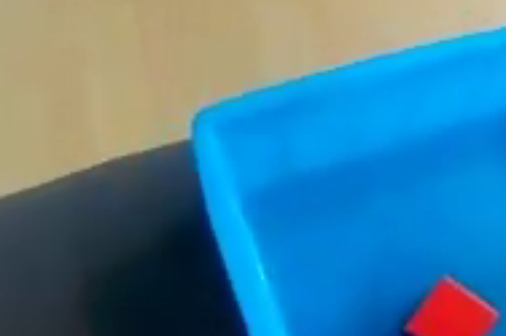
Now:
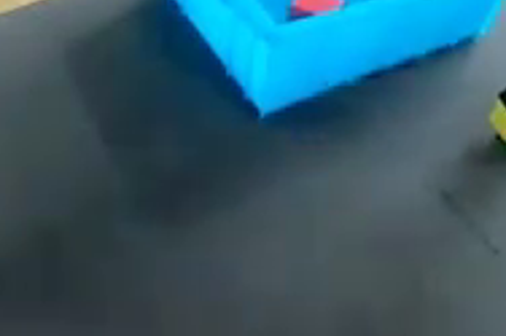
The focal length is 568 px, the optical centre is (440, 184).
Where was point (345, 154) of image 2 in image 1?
out of view
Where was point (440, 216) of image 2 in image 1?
out of view
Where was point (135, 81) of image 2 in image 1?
out of view
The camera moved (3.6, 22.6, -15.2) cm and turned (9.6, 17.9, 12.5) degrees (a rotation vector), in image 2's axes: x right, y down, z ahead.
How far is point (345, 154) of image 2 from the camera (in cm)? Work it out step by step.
Same point in image 1: out of view, so can't triangulate
Depth by eye: about 34.0 cm
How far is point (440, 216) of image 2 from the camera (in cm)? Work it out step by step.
Same point in image 1: out of view, so can't triangulate
Depth by eye: about 33.4 cm
